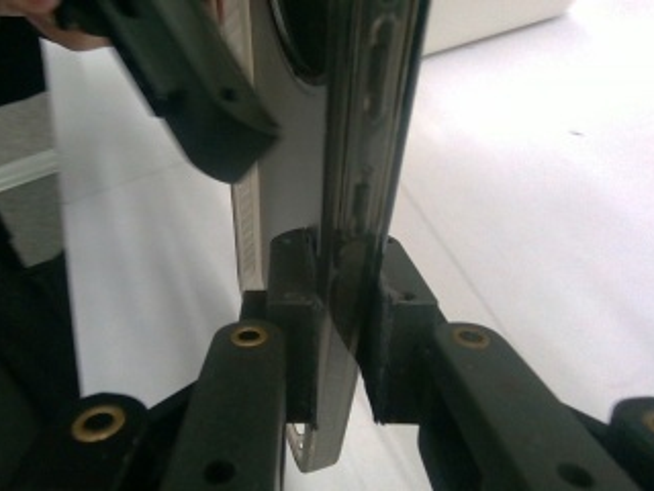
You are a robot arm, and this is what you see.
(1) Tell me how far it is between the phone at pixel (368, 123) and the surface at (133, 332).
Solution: I get 20.0 cm.
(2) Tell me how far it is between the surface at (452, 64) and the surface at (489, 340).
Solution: I get 30.2 cm.
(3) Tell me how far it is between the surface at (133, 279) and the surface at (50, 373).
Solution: I get 7.8 cm.
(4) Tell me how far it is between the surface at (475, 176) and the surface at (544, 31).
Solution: I get 16.1 cm.
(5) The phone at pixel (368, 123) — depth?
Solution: It's 6.6 cm away.
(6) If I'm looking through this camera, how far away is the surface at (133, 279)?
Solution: The depth is 24.0 cm.
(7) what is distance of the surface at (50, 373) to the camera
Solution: It's 24.6 cm away.
